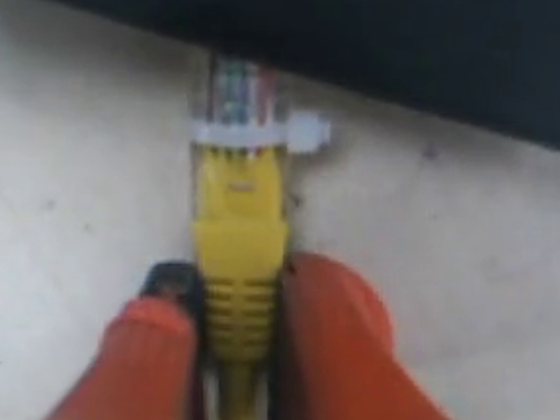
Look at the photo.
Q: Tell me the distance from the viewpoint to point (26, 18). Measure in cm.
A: About 12.1 centimeters
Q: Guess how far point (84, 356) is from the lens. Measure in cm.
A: About 13.6 centimeters
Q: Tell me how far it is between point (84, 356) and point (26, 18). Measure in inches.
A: About 1.8 inches
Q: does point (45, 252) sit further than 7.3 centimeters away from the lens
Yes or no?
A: Yes
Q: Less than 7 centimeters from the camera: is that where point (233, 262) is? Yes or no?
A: No
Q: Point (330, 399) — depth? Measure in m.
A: About 0.088 meters
